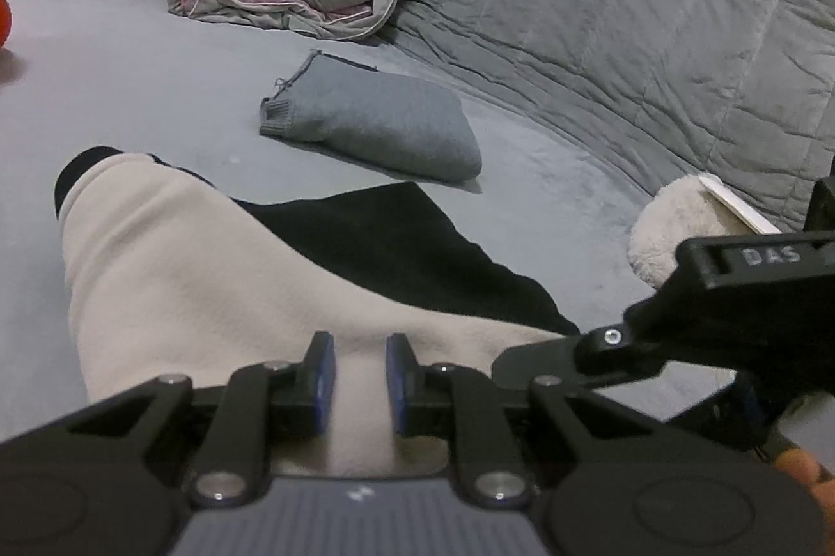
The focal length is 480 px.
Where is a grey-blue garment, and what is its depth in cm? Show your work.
Position in the image: (394, 121)
Opposite edges: (279, 89), (477, 142)
Apparent size = sqrt((477 - 279)^2 + (142 - 89)^2) = 205 px
True size ≈ 19.5 cm
Depth = focal length * true size / apparent size = 480 * 19.5 / 205 = 45.7 cm
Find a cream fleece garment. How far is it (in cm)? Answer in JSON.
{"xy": [178, 283], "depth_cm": 14.4}
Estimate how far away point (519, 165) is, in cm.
54.6
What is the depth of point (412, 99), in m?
0.47
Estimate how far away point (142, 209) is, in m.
0.15
